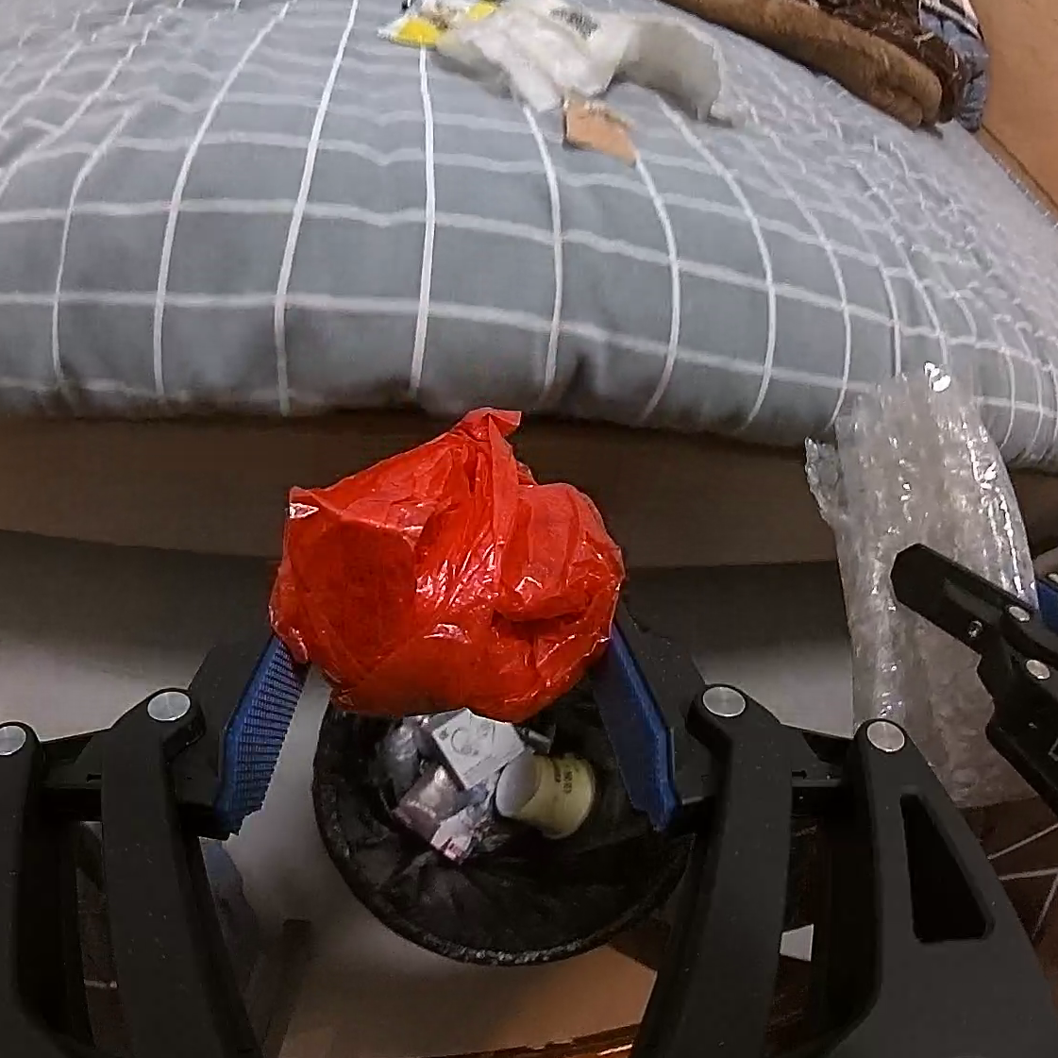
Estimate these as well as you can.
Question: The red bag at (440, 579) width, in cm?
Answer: 6.0 cm

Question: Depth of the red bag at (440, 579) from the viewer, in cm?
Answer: 9.1 cm

